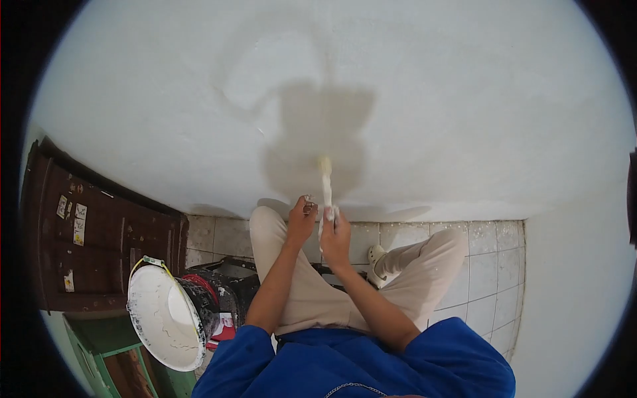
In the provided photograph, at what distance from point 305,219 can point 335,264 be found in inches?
6.58

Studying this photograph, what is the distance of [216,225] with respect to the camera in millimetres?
1024

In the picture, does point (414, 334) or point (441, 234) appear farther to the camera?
point (441, 234)

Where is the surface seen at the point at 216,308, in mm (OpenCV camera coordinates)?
(-354, 338, 479)

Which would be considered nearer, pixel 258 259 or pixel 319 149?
pixel 319 149

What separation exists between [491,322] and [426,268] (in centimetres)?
118.7

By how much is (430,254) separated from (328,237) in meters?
0.306

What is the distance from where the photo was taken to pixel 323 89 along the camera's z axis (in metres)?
0.210

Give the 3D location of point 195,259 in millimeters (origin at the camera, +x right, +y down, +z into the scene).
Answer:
(-809, 369, 967)

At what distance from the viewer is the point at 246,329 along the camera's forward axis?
30.6cm

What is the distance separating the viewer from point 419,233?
1077 mm

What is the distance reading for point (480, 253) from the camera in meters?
1.058

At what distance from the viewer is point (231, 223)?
1.034 m

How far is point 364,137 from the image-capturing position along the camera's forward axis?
31.2 cm

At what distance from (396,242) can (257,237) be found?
765mm

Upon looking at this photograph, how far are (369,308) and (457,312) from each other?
3.339ft

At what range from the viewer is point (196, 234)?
1.003 metres

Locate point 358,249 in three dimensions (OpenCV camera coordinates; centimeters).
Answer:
(13.2, 27.0, 103.3)

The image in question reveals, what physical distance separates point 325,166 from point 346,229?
0.125 meters

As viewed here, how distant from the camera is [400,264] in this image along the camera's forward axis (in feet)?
2.306
